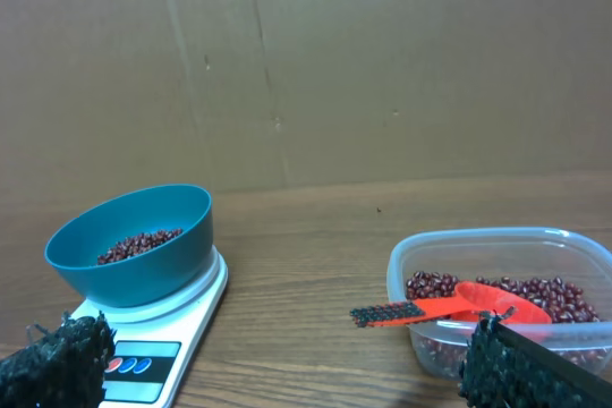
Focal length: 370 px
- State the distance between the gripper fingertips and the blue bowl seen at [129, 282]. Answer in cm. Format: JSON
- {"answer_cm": 27.0}
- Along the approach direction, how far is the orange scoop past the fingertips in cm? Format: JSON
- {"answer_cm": 14.8}
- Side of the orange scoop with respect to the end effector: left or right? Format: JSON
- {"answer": "right"}
